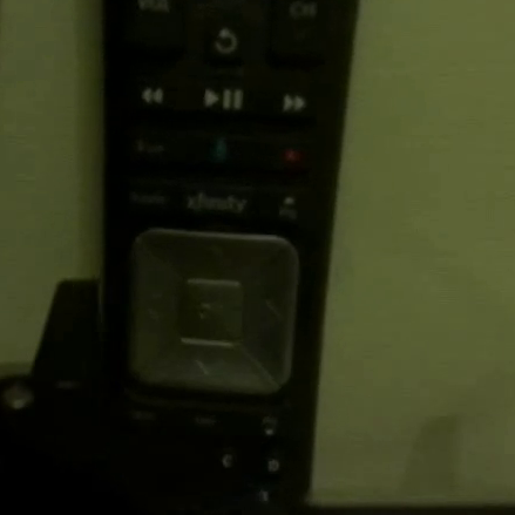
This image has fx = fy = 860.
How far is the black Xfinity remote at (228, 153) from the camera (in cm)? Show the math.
Real size ≈ 4.2 cm
Opposite edges: (107, 149), (338, 158)
Size in the image = √((338 - 107)² + (158 - 149)²) = 231 px
Distance = focal length × real size / size in the image = 860 × 4.2 / 231 = 15.6 cm
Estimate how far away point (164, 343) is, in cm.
16.7
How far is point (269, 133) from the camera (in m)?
0.155
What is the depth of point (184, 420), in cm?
17.0
